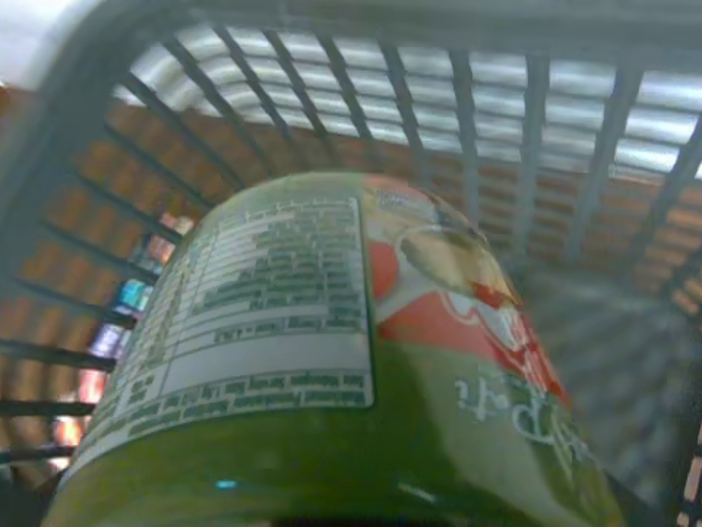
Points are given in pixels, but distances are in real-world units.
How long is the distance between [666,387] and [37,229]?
1.401 feet

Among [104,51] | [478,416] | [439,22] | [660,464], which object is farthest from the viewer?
[660,464]

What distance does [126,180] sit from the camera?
1.007 feet

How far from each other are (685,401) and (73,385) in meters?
0.410

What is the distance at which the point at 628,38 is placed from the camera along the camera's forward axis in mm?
193

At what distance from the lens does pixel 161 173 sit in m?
0.324

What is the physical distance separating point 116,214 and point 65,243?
3.8 cm

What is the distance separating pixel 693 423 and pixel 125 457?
377 mm

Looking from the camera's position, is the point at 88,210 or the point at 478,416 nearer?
the point at 478,416

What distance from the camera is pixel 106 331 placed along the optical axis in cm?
31.9

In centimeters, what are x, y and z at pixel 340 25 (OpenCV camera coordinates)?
(-0.6, -11.7, 23.2)

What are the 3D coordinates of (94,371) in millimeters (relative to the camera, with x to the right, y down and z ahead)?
(-173, 73, 313)

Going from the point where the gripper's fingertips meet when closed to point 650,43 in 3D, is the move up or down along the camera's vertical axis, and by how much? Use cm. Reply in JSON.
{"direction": "up", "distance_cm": 12.2}

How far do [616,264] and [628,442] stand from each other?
126 millimetres

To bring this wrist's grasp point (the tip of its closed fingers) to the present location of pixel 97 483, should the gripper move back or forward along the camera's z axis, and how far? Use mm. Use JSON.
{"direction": "back", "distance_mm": 39}

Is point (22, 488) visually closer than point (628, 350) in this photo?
Yes

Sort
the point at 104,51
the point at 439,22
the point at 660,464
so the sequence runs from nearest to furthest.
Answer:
the point at 439,22, the point at 104,51, the point at 660,464

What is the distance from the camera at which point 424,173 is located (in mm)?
333

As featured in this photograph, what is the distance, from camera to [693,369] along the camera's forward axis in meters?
0.338

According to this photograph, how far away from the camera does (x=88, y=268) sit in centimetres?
30.5

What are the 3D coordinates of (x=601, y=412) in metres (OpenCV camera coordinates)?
(0.180, 0.107, 0.345)

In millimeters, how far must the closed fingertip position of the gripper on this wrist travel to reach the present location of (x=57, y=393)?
264

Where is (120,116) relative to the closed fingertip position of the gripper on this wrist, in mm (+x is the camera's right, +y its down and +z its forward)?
(-136, -124, 186)

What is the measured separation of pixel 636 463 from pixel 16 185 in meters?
0.432

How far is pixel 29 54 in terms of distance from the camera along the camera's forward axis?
0.628 m

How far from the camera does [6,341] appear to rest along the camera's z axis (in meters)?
0.258

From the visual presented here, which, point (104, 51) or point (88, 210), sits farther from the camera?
point (88, 210)
